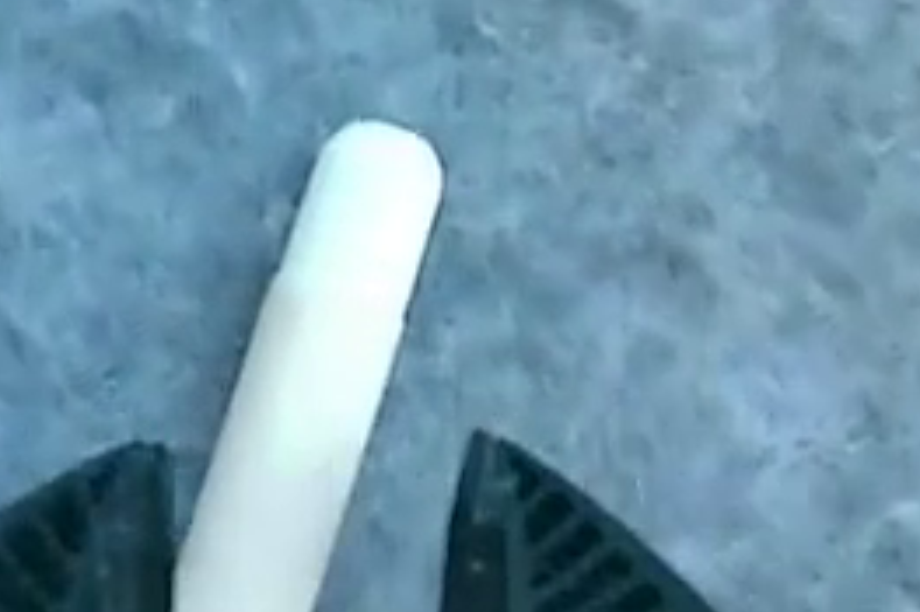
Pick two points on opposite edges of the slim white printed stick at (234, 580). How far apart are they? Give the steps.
Physical span ≈ 1.2 cm
Opposite edges: (180, 563), (314, 606)
Span in the image = √((314 − 180)² + (606 − 563)²) = 141 px
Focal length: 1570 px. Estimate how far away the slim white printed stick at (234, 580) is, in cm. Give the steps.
Depth = focal length × physical span / span in the image = 1570 × 1.2 / 141 = 13.4 cm
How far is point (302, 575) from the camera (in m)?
0.131
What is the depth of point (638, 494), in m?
0.138
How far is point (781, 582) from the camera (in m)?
0.136
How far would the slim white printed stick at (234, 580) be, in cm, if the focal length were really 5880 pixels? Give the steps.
Depth = focal length × physical span / span in the image = 5880 × 1.2 / 141 = 50.0 cm
